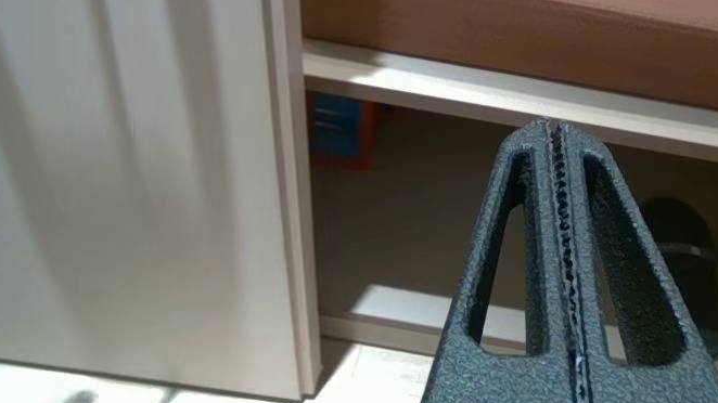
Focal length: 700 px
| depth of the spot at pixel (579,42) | 62.5 centimeters |
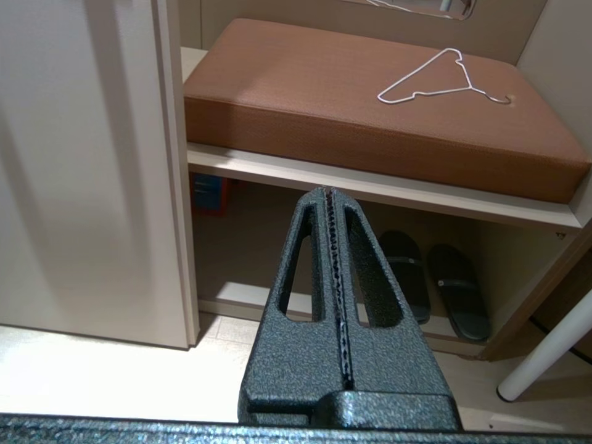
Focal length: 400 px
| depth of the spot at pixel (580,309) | 67.3 centimeters |
